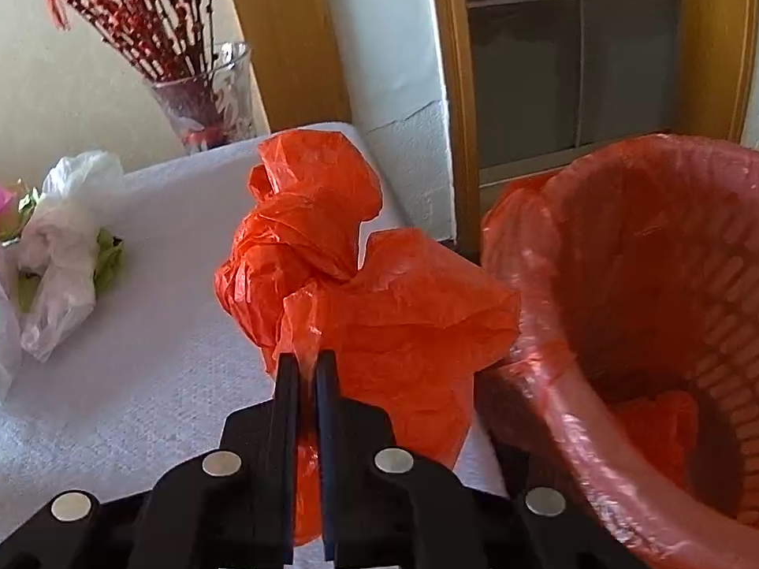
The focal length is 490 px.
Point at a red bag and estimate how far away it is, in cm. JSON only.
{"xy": [411, 325], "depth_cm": 13.4}
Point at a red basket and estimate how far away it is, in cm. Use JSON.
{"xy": [704, 268], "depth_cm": 28.0}
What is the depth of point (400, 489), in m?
0.072
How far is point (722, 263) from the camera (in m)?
0.269
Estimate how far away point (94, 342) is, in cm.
25.2
